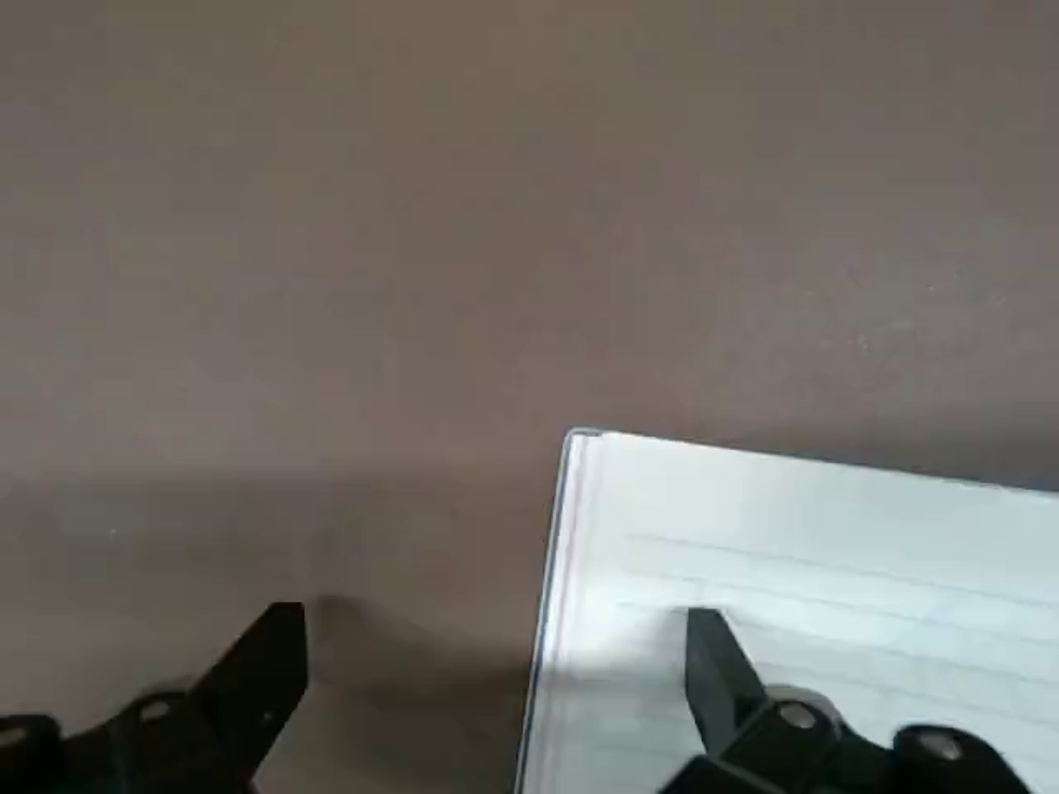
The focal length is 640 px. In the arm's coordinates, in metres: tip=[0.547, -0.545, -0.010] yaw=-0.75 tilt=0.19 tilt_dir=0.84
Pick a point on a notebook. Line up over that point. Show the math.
Notebook: at (884, 591)
Spot straight below the gripper: (498, 614)
Offset right in the picture ≈ 0.087 m
Offset up in the picture ≈ 0.008 m
Picture right, in the arm's axes = (cos(yaw), sin(yaw)) = (cos(-0.75), sin(-0.75)) = (0.732, -0.682)
Picture up, in the arm's axes = (-sin(yaw), cos(yaw)) = (0.682, 0.732)
Move = offset right × picture right + offset up × picture up = 0.087 × (0.732, -0.682) + 0.008 × (0.682, 0.732) = (0.069, -0.053) m
Goal = tip + move = (0.547, -0.545) + (0.069, -0.053) = (0.616, -0.598) m
Distance to move = √(0.069² + (-0.053)²) = 0.087 m
Lined up already (within 0.02 m)? 0.087 ≥ 0.02, so no
